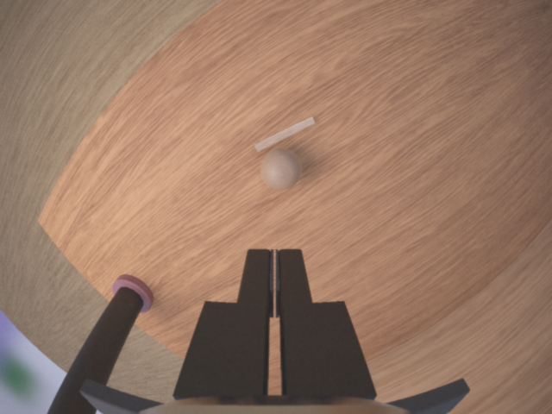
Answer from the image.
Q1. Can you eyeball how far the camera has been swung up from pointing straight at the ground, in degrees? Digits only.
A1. 23

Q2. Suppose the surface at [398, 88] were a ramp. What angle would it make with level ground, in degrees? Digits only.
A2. 0

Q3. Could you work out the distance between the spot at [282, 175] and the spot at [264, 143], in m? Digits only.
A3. 0.06

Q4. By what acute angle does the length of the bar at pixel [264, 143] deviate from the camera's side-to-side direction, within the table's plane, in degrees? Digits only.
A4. 27

